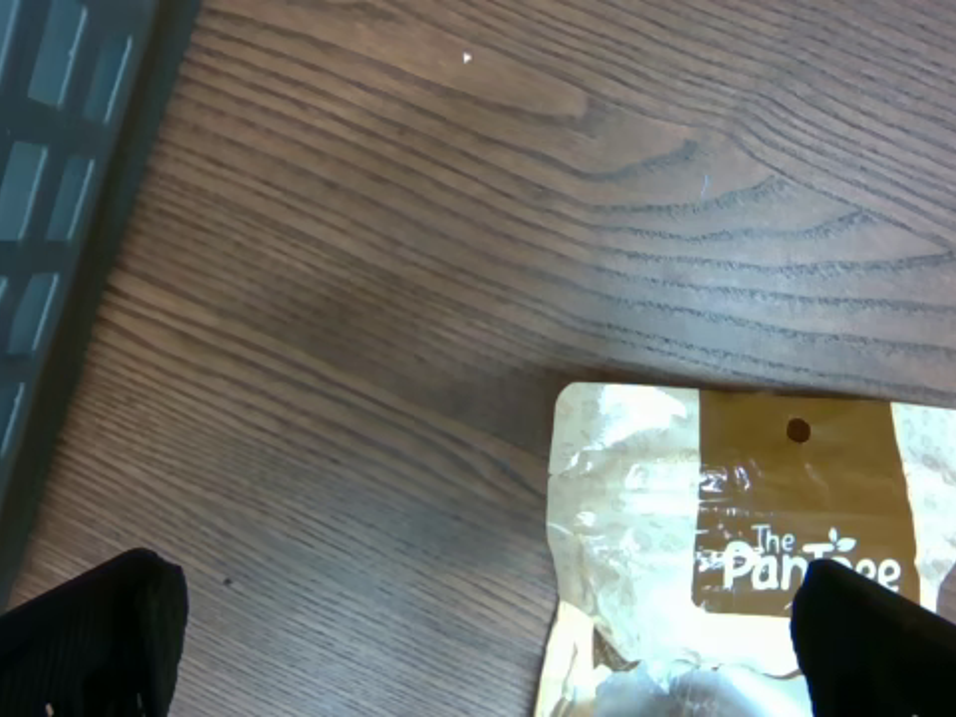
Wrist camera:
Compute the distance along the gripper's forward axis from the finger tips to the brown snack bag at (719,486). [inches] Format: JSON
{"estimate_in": 3.3}
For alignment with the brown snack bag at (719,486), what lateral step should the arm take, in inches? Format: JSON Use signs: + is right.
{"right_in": 2.8}
